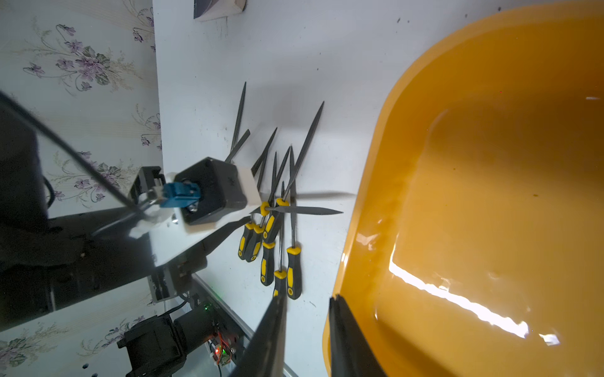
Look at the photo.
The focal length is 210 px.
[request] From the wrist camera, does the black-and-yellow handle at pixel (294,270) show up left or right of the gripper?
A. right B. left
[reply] B
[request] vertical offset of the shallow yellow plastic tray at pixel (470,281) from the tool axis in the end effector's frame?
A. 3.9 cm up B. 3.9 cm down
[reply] B
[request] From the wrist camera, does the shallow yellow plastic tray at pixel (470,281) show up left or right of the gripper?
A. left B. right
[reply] B
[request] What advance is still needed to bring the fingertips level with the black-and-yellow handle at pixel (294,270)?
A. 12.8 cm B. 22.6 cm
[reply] A
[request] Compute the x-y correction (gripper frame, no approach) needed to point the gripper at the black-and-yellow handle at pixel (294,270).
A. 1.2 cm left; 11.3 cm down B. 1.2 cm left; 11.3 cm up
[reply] A
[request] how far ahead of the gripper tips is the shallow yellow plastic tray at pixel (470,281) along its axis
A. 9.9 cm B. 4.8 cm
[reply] B
